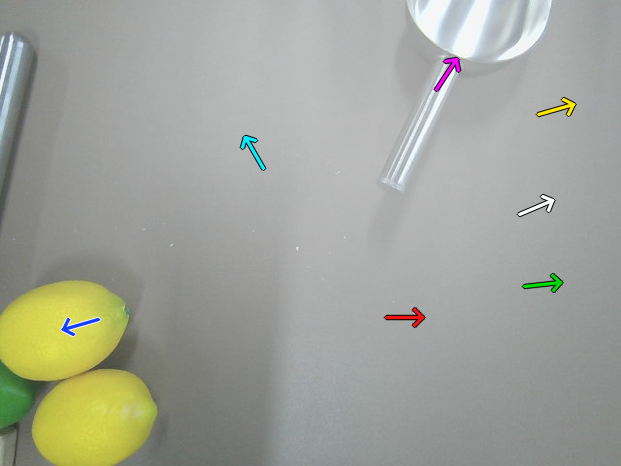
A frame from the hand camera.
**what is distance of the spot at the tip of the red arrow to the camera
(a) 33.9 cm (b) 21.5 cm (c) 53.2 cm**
a

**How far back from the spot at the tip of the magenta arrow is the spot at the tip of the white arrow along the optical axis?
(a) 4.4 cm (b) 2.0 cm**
a

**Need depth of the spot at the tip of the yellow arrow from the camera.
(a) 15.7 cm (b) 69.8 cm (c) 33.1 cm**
c

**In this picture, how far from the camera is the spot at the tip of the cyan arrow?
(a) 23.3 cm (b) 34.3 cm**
b

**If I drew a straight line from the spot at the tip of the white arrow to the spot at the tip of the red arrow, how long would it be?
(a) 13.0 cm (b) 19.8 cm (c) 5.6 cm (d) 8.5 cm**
a

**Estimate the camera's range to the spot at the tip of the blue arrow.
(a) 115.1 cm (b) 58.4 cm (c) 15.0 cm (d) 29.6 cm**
d

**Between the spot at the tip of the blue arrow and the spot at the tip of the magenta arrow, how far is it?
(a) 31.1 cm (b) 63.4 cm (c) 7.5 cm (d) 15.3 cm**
a

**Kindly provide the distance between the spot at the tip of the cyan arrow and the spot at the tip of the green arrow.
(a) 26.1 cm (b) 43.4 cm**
a

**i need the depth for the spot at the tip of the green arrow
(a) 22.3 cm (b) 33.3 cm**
b

